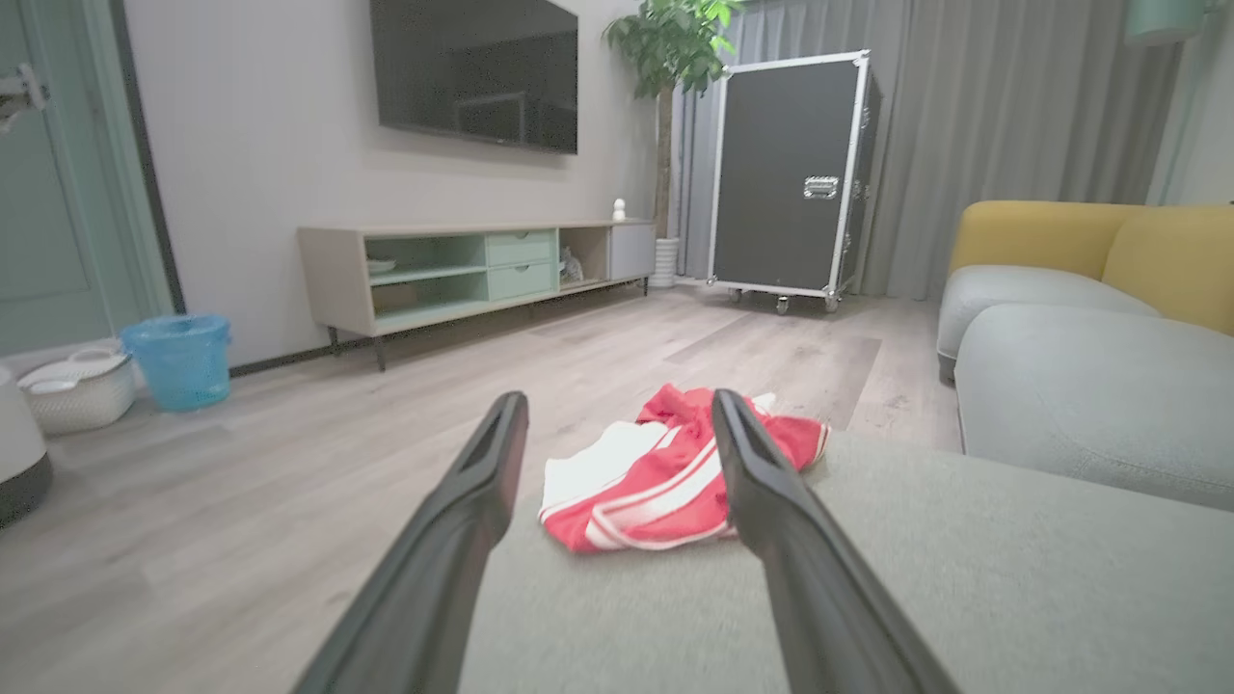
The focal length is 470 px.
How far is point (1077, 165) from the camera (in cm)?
262.9
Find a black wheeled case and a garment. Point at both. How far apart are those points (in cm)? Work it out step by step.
Black wheeled case: at (791, 173), depth ~ 244.9 cm
Garment: at (665, 472), depth ~ 37.4 cm
Difference in the image plane ~ 140.5 cm
Depth difference = 244.9 - 37.4 = 207.5 cm
Total distance = sqrt(difference in the image plane**2 + depth difference**2) = sqrt(140.5**2 + 207.5**2) = 250.6 cm
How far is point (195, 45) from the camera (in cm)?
132.7
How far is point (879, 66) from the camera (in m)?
3.01
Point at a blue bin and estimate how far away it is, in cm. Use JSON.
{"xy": [178, 360], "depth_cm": 130.8}
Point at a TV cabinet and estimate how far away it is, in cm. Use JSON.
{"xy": [463, 270], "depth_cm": 191.5}
